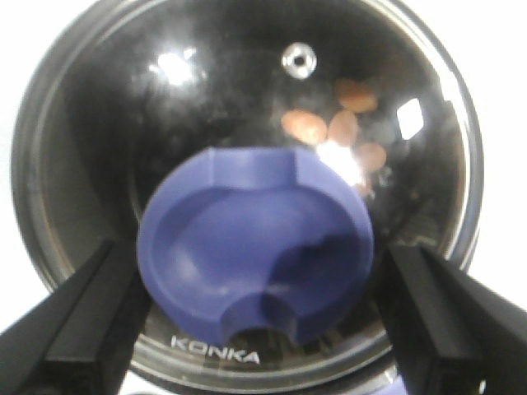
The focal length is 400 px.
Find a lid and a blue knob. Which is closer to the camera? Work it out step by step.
Lid: pixel (211, 67), depth ≈ 21.8 cm
Blue knob: pixel (255, 239), depth ≈ 10.4 cm
Compare the depths: 10.4 < 21.8
Closer: blue knob
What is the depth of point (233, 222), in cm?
10.3
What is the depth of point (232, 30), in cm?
19.2
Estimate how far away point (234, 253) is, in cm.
10.5
